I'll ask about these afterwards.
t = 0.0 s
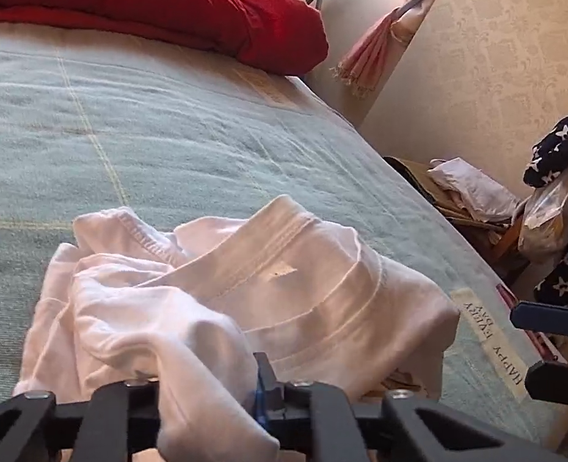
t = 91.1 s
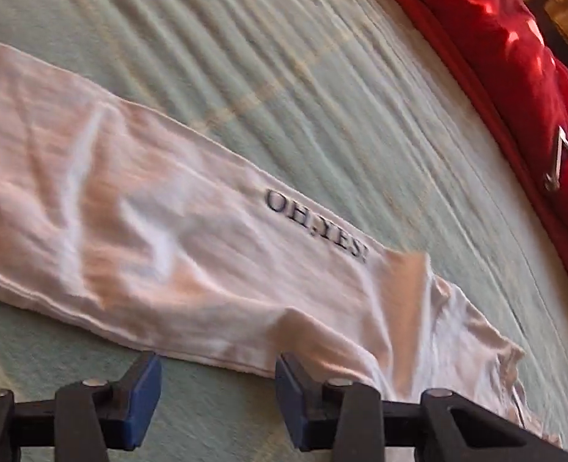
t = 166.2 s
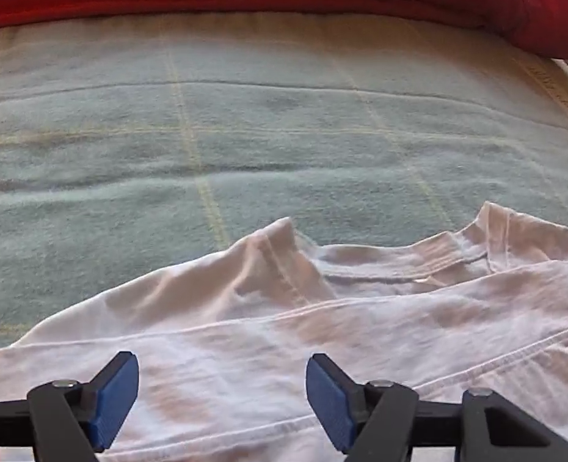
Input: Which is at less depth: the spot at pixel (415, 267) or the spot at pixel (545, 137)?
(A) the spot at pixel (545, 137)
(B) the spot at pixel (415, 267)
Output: (B) the spot at pixel (415, 267)
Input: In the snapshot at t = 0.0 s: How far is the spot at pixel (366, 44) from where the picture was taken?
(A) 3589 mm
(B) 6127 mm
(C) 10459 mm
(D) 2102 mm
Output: (D) 2102 mm
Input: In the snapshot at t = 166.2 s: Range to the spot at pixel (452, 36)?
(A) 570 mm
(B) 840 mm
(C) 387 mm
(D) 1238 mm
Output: (A) 570 mm
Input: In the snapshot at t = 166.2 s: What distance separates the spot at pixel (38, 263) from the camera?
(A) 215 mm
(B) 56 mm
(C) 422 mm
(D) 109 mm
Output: (A) 215 mm
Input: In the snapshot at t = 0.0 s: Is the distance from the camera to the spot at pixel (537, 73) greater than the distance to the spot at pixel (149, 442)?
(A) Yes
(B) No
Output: (A) Yes
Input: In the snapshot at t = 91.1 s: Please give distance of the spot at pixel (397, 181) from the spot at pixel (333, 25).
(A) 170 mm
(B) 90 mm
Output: (A) 170 mm
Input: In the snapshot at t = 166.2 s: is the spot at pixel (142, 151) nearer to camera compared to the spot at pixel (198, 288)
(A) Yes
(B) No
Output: (B) No
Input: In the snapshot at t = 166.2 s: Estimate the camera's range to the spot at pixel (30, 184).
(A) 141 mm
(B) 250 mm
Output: (B) 250 mm
